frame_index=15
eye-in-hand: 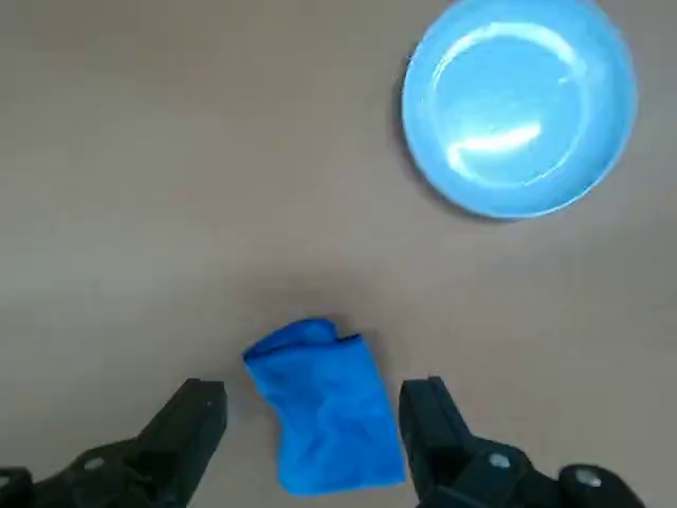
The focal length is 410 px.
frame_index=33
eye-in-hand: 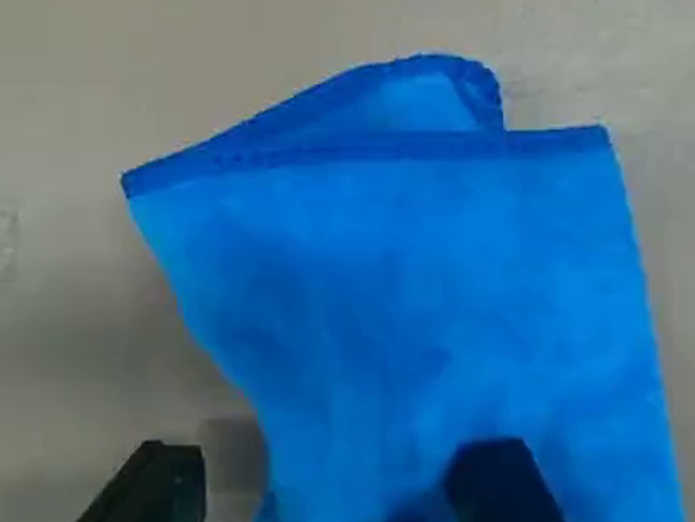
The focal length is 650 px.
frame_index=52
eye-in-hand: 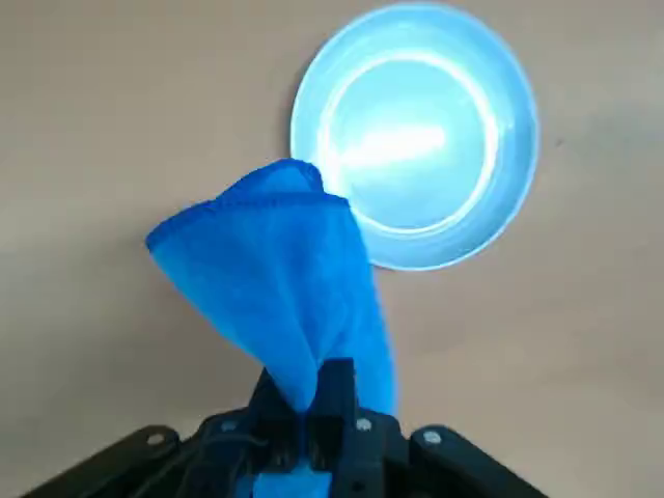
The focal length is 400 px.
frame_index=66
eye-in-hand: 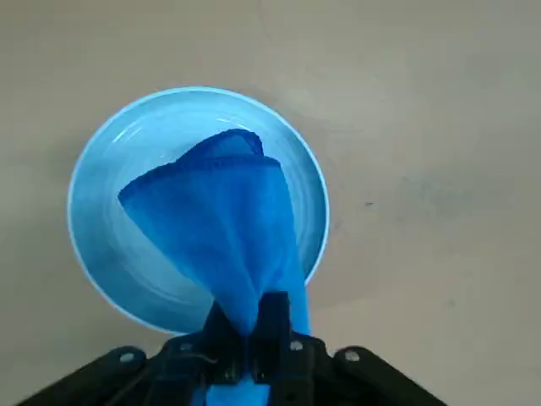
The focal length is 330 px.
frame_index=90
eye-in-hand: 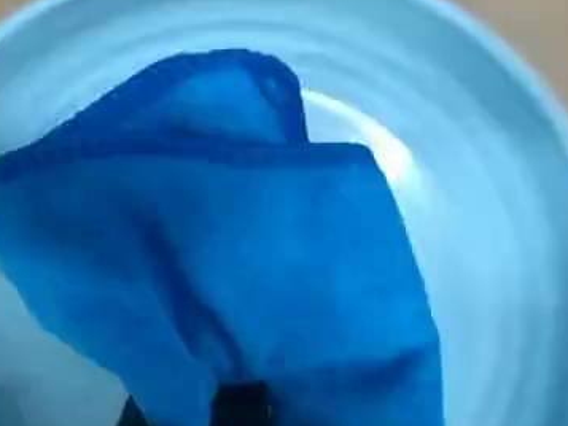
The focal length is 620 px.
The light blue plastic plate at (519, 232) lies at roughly 17.5 cm from the camera.
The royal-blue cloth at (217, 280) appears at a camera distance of 12.9 cm.
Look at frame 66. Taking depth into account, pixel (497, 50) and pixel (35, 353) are 47.7 cm apart.
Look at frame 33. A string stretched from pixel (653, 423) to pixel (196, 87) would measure 13.5 cm.
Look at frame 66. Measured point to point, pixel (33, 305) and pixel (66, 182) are 11.3 cm apart.
